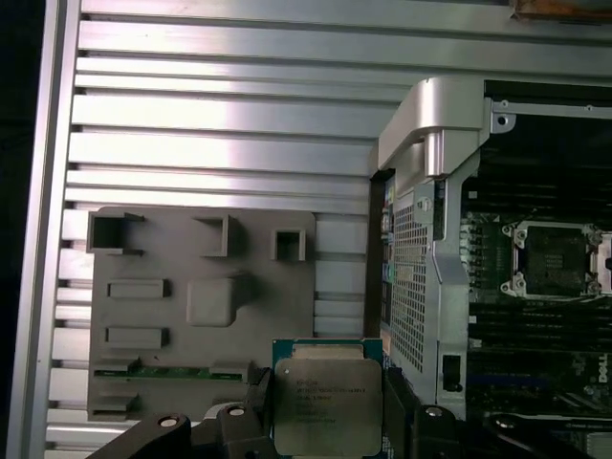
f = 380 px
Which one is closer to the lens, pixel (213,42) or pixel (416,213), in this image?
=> Pretty sure it's pixel (416,213).
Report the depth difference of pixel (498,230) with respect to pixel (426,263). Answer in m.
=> Pixel (498,230) is farther by 0.129 metres.
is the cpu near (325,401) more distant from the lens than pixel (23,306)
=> no
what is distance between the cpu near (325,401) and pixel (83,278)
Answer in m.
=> About 0.326 metres apart.
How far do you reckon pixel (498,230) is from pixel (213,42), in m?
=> Looks like 0.345 metres.
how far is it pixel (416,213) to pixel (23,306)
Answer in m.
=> They're about 0.388 metres apart.
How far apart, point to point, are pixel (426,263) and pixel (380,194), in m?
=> It comes to 0.143 metres.
